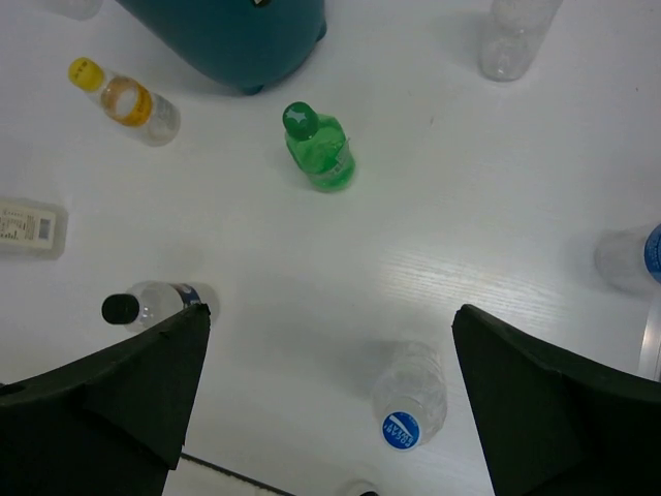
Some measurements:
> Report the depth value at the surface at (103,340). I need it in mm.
About 558 mm.
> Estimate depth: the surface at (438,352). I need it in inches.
Estimated at 18.4 in.
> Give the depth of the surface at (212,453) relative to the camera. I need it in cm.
It's about 50.8 cm away.
